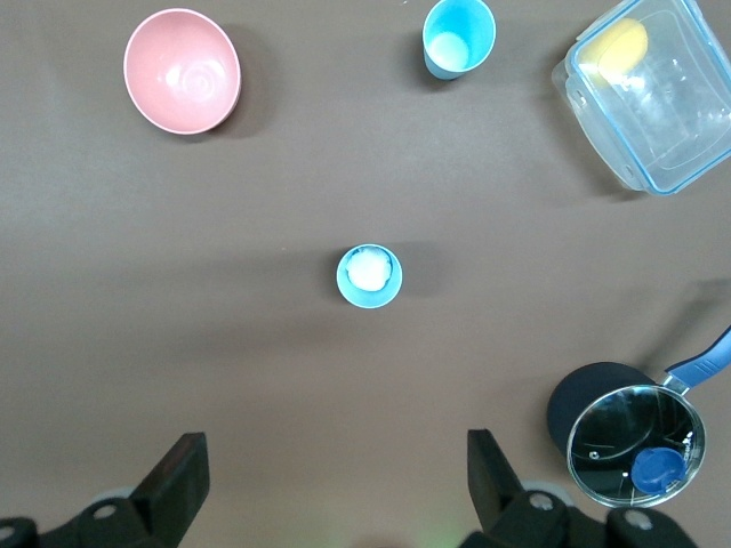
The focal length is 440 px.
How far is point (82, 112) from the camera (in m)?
0.568
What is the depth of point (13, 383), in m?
0.648
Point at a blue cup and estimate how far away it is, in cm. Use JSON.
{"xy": [458, 34], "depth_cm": 52.8}
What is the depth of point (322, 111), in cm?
56.0
